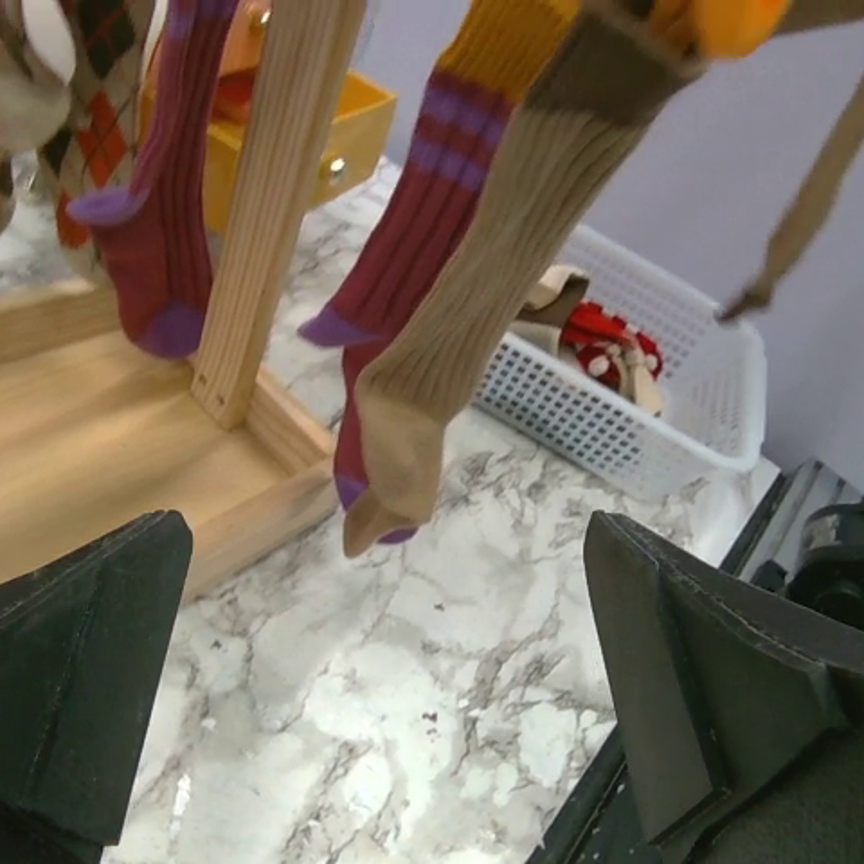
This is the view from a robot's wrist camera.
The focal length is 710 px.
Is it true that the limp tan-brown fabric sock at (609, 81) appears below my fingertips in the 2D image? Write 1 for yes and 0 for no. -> 0
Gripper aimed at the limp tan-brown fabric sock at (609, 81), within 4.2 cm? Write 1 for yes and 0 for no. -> 0
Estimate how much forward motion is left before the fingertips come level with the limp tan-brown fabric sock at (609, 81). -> 10.4 cm
